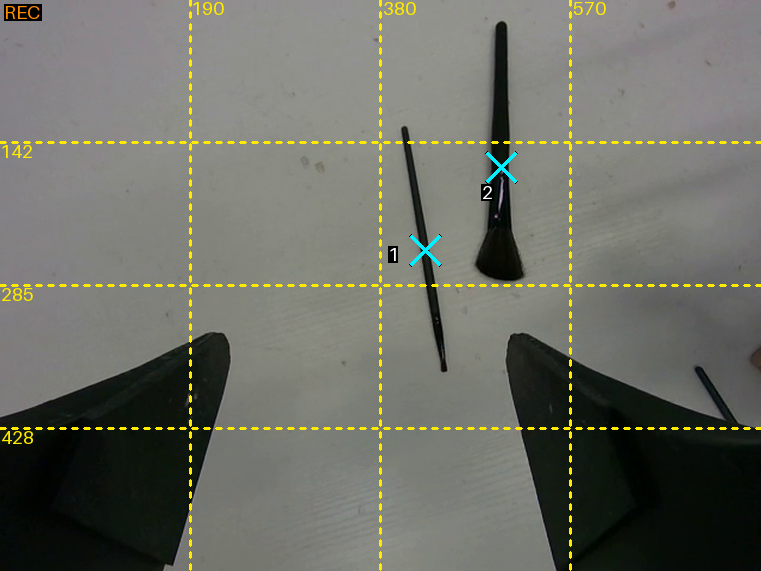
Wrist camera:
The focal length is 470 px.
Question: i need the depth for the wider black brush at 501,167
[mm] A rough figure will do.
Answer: 299 mm

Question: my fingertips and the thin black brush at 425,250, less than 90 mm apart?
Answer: no

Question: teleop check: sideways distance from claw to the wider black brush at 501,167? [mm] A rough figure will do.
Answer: 82 mm right

